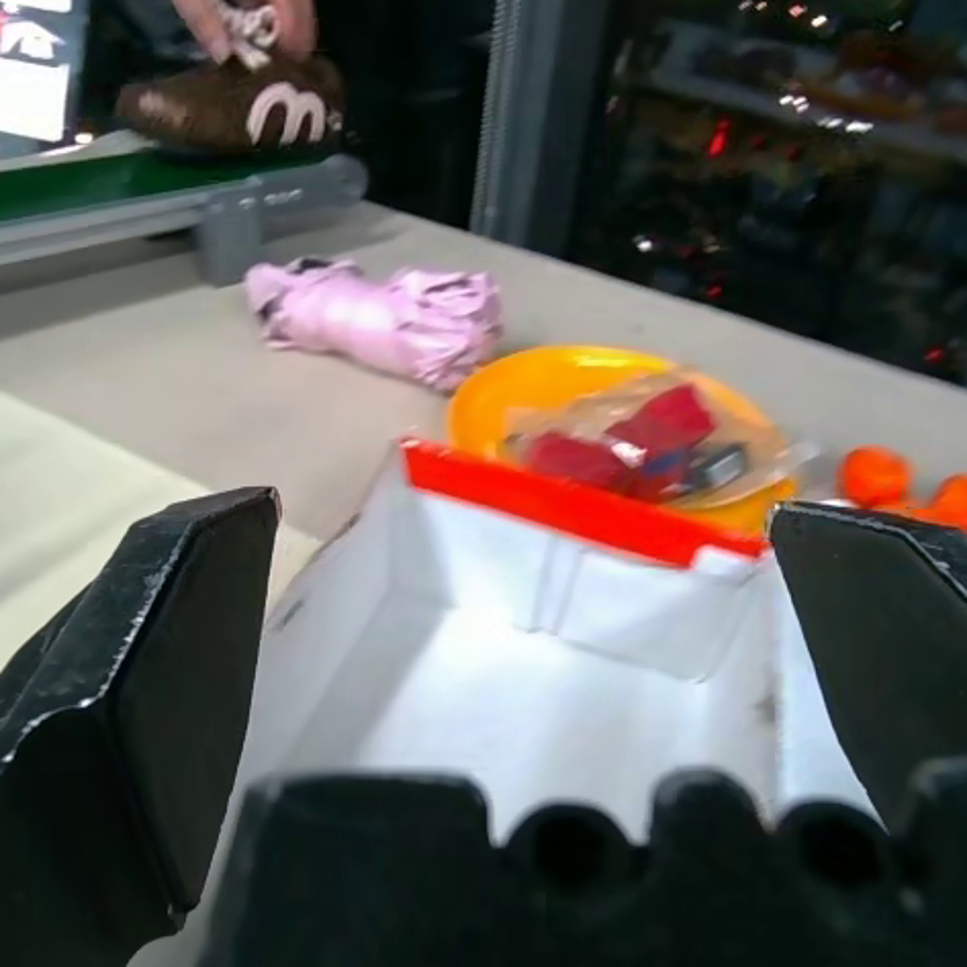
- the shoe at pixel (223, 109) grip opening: 3 inches.
